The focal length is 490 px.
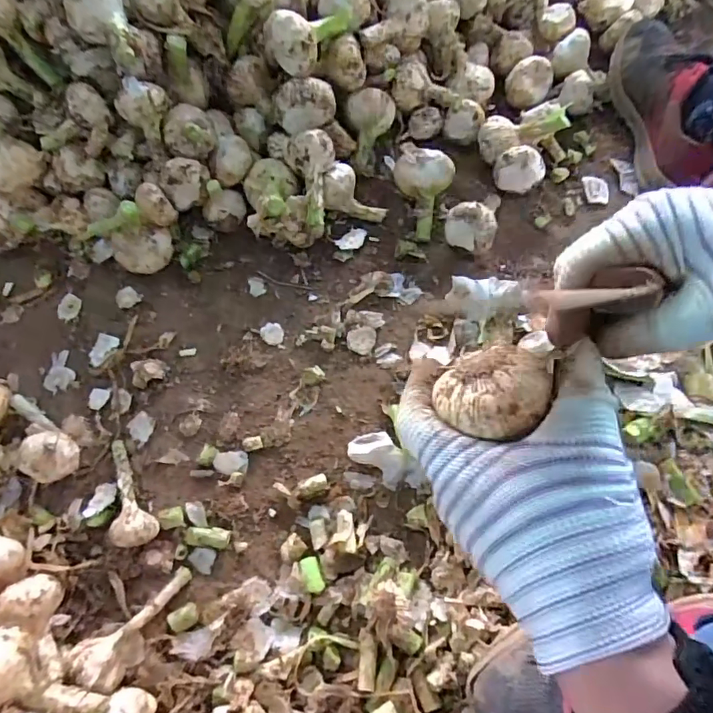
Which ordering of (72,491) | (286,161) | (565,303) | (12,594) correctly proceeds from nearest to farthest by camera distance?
(565,303), (12,594), (72,491), (286,161)

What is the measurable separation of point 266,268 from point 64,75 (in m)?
0.286

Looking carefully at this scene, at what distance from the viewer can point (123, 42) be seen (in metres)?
0.470

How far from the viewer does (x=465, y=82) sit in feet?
1.965

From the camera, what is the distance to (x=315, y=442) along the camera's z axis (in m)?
0.502

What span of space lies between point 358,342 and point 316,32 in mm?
337

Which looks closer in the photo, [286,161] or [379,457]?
[379,457]

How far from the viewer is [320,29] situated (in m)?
0.530

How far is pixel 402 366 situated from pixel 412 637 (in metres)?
0.254

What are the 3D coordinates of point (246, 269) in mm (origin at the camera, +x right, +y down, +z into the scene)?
(-128, -101, 571)

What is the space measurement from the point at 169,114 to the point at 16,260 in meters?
0.248

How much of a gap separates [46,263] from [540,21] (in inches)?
26.71

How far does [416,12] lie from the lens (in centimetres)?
56.3

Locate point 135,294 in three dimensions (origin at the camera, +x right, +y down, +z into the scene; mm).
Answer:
(-248, -70, 552)

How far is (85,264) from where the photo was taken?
0.572 m

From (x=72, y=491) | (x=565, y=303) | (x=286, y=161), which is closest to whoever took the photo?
(x=565, y=303)

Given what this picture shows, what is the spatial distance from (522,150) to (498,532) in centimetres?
49.9

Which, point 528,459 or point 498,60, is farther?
point 498,60

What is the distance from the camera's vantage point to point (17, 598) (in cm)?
40.6

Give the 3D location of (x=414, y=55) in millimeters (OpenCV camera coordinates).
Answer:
(72, -378, 617)

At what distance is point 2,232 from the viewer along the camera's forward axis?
55.4 centimetres

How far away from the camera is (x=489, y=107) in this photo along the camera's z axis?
631 millimetres

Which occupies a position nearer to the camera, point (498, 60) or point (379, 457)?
point (379, 457)
